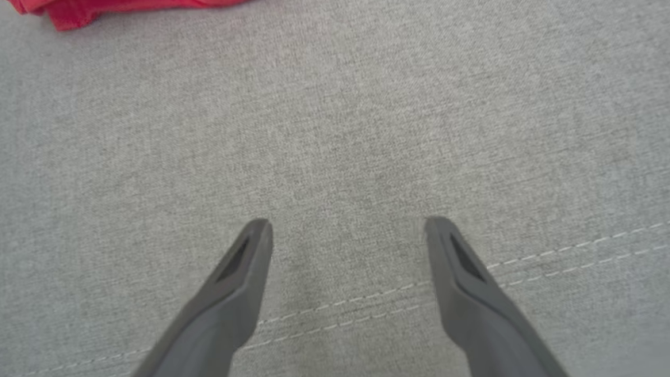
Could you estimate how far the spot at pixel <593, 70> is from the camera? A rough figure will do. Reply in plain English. Looks like 0.14 meters.
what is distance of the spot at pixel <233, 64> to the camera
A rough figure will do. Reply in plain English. About 0.17 meters from the camera.
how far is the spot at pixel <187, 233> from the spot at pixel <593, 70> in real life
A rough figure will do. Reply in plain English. Roughly 0.16 meters.
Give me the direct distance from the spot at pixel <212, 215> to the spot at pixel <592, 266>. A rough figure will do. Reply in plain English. Approximately 0.13 meters.
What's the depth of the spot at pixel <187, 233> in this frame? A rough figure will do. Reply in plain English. Close to 0.15 meters.
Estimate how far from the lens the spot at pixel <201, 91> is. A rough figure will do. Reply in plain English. Estimated at 0.16 meters.
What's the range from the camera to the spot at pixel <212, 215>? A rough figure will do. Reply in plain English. Close to 0.15 meters.
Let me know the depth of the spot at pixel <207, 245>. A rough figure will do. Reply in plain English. The camera is 0.15 meters from the spot at pixel <207, 245>.
